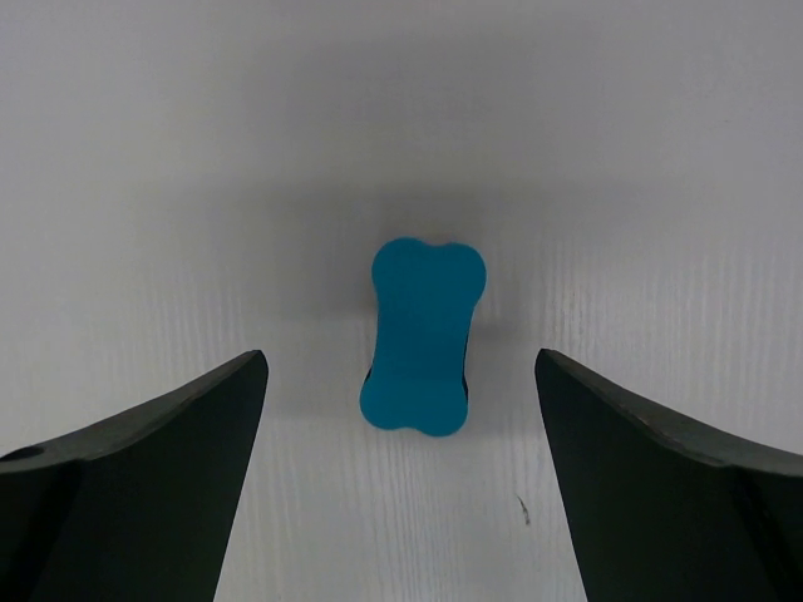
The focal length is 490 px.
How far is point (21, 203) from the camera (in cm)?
20.0
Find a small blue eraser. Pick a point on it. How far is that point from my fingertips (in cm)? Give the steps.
Where the fingertips would meet: at (398, 365), depth ≈ 14.9 cm
Small blue eraser: at (428, 285), depth ≈ 16.3 cm
Ahead = object depth - fingertip depth = 16.3 - 14.9 = 1.4 cm
Right of the fingertips ≈ 1.0 cm
Down from the fingertips ≈ -2.5 cm
Total distance = √(ahead² + right² + down²) = √(1.4² + 1.0² + (-2.5)²) = 3.0 cm
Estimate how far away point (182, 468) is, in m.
0.095
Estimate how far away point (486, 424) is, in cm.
19.8
